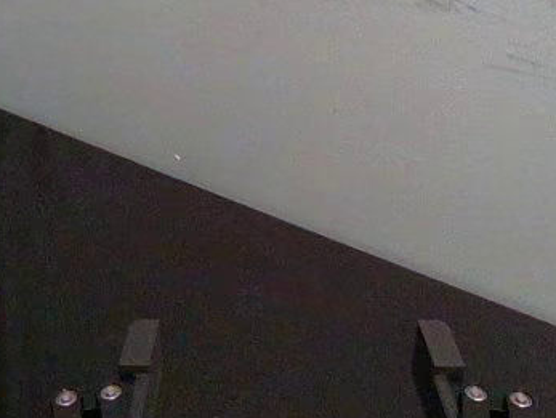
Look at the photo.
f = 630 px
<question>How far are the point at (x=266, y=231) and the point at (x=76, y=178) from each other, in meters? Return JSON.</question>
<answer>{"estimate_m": 0.133}</answer>
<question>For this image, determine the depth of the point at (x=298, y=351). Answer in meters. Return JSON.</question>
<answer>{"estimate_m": 0.336}</answer>
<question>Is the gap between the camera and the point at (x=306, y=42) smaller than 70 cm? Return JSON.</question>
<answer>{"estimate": true}</answer>
